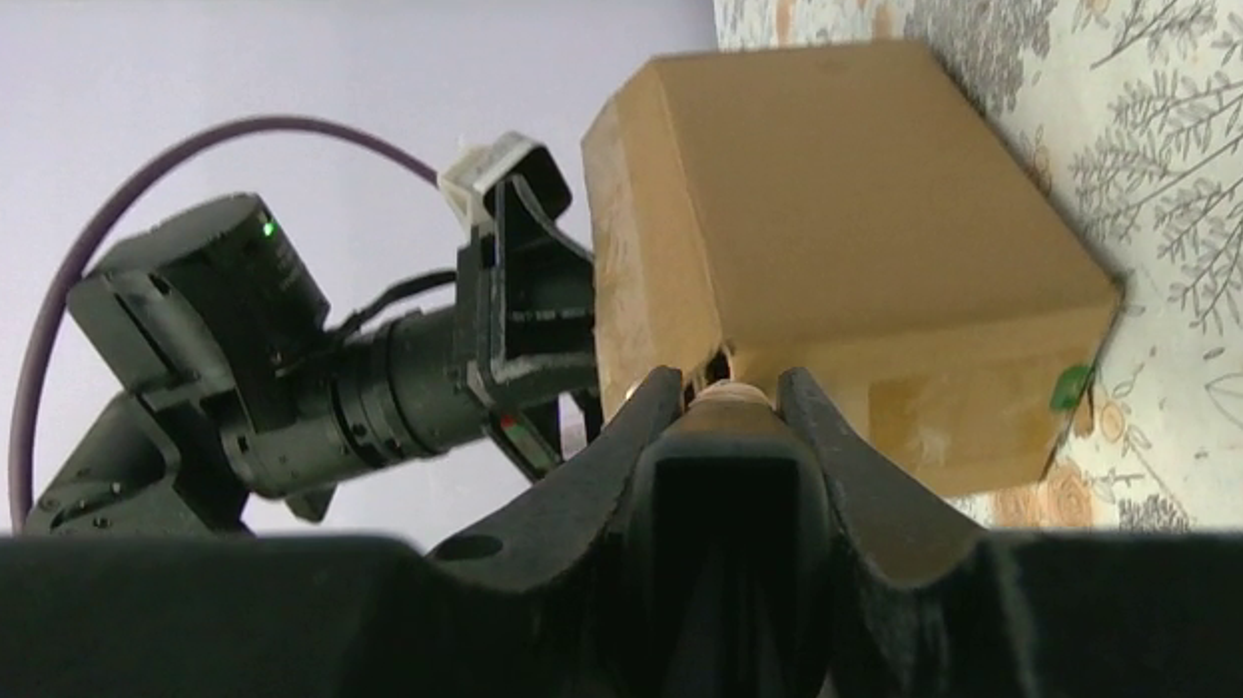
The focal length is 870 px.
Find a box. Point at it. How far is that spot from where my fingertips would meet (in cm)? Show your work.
Where the fingertips would meet: pixel (731, 387), depth ≈ 14.9 cm
Box: pixel (830, 236), depth ≈ 26.9 cm
Forward = object depth - fingertip depth = 26.9 - 14.9 = 12.0 cm
Right of the fingertips ≈ 3.0 cm
Down from the fingertips ≈ -3.2 cm
Distance = sqrt(forward^2 + right^2 + down^2) = sqrt(12.0^2 + 3.0^2 + (-3.2)^2) = 12.8 cm
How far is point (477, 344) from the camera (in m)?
0.302
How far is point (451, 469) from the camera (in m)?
0.845
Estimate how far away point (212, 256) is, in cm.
29.6
